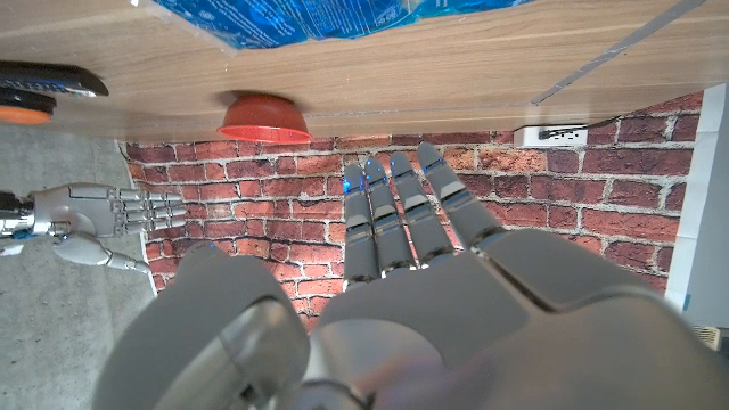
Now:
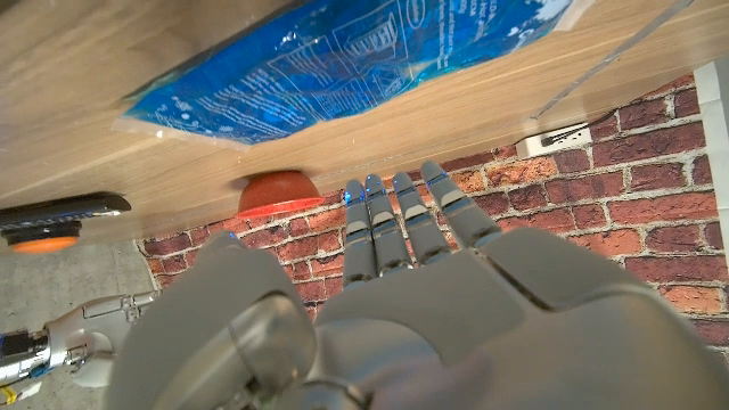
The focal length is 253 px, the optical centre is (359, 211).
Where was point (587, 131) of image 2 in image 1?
[584, 133]
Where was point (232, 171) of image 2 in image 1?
[219, 80]
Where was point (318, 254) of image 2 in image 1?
[301, 196]
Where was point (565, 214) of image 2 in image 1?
[541, 210]
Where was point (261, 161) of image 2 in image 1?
[250, 75]
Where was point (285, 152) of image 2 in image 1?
[275, 71]
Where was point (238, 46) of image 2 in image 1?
out of view
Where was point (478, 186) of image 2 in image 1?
[468, 164]
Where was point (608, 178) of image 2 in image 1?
[591, 185]
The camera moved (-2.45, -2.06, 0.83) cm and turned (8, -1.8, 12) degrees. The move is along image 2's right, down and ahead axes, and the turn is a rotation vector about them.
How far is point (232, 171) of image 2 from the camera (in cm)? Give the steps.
In image 1: (219, 80)
Lens distortion: small, but non-square pixels can throw off triangulation
Depth by eye: about 36.7 cm
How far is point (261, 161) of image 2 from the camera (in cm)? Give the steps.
In image 1: (250, 75)
Lens distortion: small, but non-square pixels can throw off triangulation
Depth by eye: about 34.9 cm
